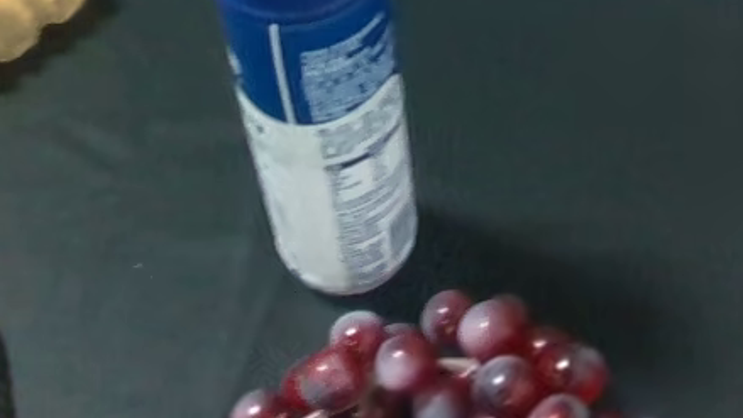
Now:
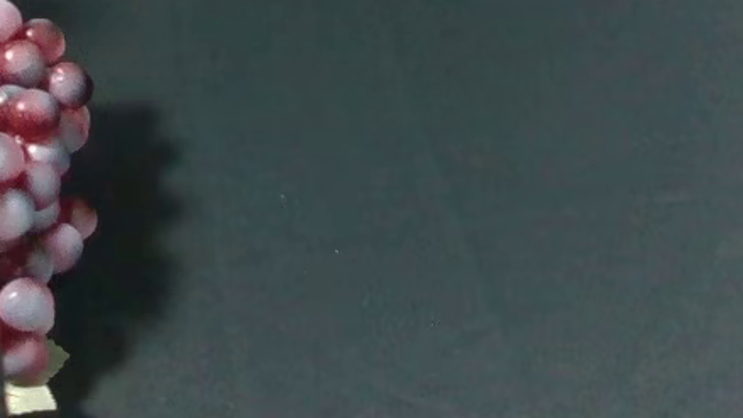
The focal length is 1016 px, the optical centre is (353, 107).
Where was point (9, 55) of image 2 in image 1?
out of view
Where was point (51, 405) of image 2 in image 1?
out of view
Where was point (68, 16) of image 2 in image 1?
[669, 350]
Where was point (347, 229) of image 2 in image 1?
out of view
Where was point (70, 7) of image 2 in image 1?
[672, 335]
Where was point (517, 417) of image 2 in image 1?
out of view
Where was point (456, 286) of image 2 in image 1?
out of view
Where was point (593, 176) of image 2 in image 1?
out of view
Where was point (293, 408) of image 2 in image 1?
out of view
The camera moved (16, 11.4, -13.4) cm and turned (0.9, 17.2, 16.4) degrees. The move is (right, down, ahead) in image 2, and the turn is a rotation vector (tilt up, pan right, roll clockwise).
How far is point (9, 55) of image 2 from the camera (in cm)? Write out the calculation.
In image 1: out of view, so can't triangulate
Estimated depth ≈ 39.6 cm
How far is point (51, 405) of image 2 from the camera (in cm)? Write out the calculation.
In image 1: out of view, so can't triangulate
Estimated depth ≈ 35.3 cm
